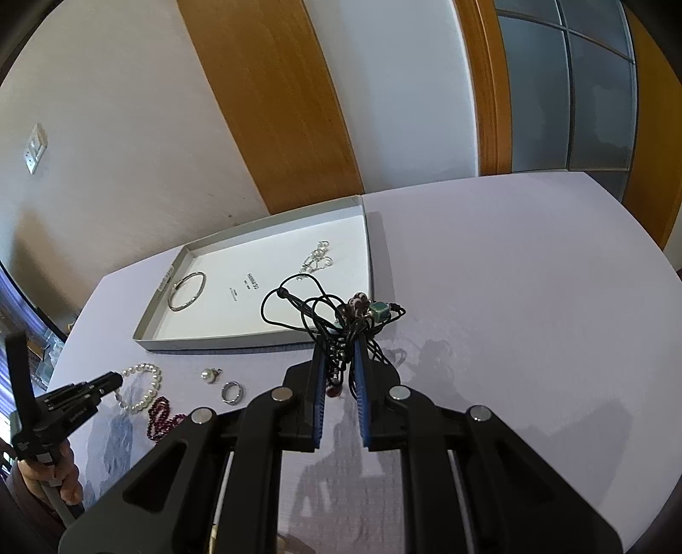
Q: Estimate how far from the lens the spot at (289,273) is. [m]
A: About 0.297 metres.
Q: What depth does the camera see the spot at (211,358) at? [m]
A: About 0.239 metres.
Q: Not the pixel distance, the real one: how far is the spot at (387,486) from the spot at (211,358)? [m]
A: About 0.205 metres.
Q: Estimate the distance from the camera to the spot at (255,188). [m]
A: About 0.413 metres.
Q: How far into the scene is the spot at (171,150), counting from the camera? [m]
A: About 0.350 metres.
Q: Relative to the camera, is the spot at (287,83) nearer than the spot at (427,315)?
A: No.
